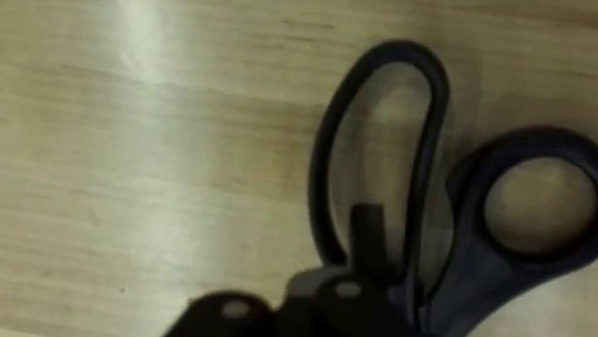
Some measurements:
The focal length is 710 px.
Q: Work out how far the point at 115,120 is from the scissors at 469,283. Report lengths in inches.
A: 4.1 in.
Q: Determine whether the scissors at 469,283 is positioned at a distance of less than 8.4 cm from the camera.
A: No.
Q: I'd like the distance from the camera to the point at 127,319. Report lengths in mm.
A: 209 mm.
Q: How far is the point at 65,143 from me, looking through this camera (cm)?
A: 20.2 cm.
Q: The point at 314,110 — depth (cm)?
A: 18.4 cm.
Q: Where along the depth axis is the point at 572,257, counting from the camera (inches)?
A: 6.7 in.
